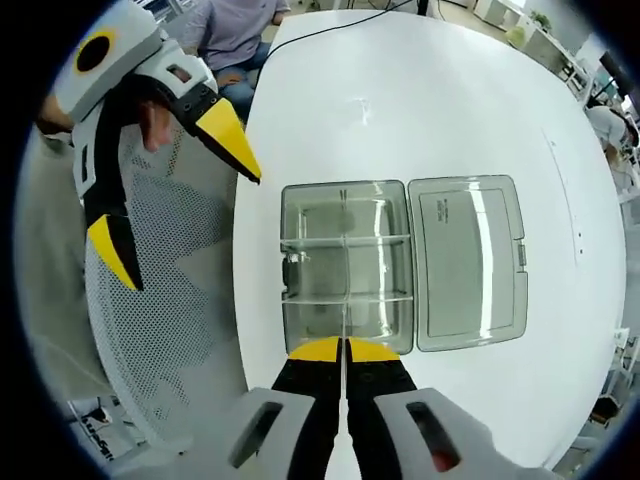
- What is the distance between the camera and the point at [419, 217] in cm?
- Approx. 19.1 cm.
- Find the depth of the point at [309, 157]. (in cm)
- Approx. 24.7 cm.
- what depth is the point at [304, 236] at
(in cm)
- Approx. 23.2 cm.
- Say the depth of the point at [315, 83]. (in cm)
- Approx. 26.7 cm.
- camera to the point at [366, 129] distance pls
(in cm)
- Approx. 24.8 cm.
